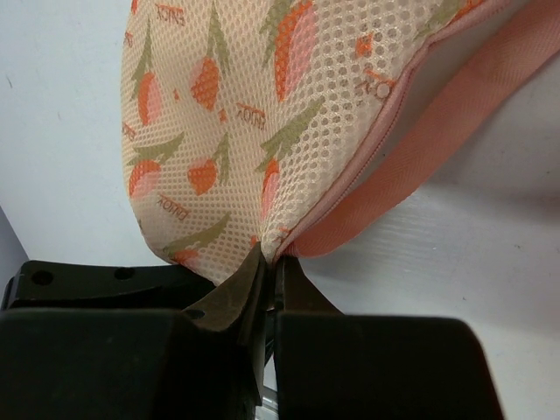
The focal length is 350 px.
> Which object, the spot at pixel (280, 165) or the spot at pixel (516, 317), has more distance to the camera?
(1) the spot at pixel (516, 317) (2) the spot at pixel (280, 165)
(1)
> Which object, the spot at pixel (501, 385) or the spot at pixel (465, 122), has more distance to the camera?
(1) the spot at pixel (501, 385) (2) the spot at pixel (465, 122)
(1)
> Which object, the spot at pixel (413, 260) or the spot at pixel (135, 239), has more distance to the camera?
(1) the spot at pixel (413, 260) (2) the spot at pixel (135, 239)
(2)
> Taking 0.095 meters as the threshold, is the spot at pixel (147, 180) beyond it from the camera?
(1) Yes (2) No
(1)
> What's the straight distance from the spot at pixel (147, 180) over to the spot at pixel (280, 165)?
(1) 0.094 meters (2) 0.059 meters (3) 0.148 meters
(1)
